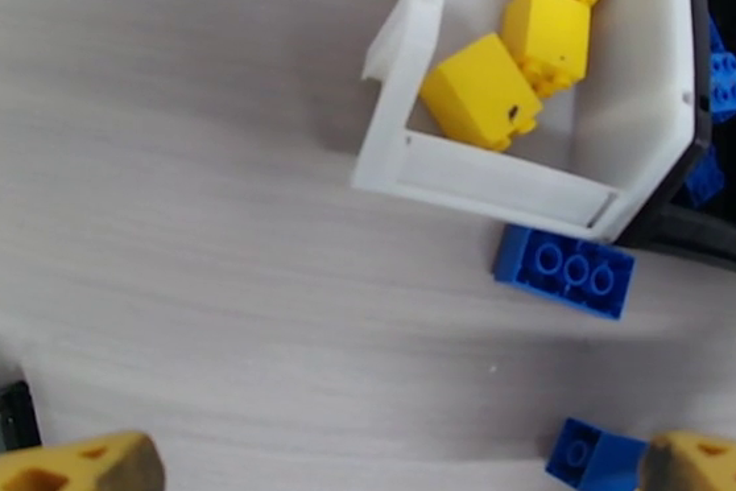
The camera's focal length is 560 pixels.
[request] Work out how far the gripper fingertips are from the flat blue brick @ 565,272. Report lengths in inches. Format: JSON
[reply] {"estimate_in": 6.6}
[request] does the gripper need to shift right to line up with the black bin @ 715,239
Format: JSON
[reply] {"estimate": true}
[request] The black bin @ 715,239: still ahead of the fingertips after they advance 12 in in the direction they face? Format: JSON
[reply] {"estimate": false}
